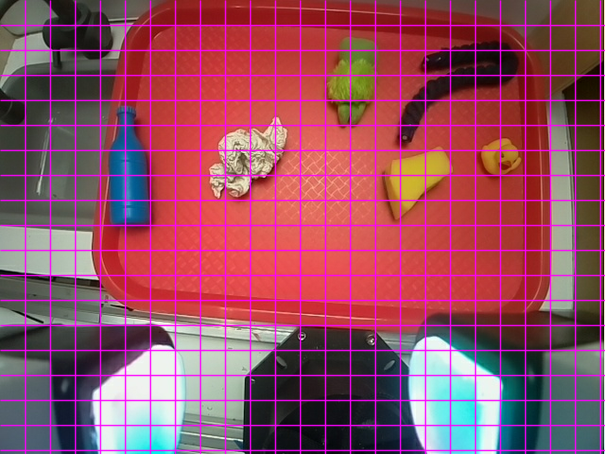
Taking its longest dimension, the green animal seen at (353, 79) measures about 80 millimetres.
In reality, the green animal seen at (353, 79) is 45 millimetres wide.
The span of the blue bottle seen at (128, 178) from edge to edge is 32 millimetres.
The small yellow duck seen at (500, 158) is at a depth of 267 millimetres.
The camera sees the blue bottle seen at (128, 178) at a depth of 273 millimetres.
